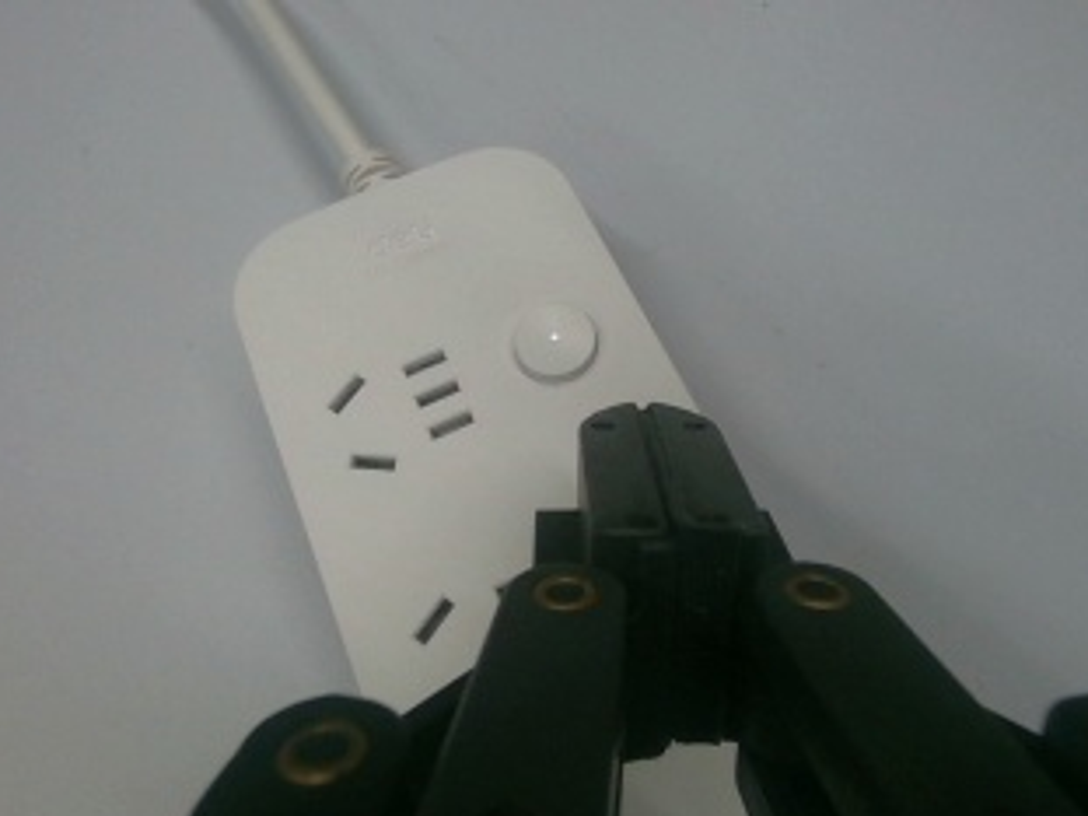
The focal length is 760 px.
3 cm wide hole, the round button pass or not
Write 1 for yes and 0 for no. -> 1
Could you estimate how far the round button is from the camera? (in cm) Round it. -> 13
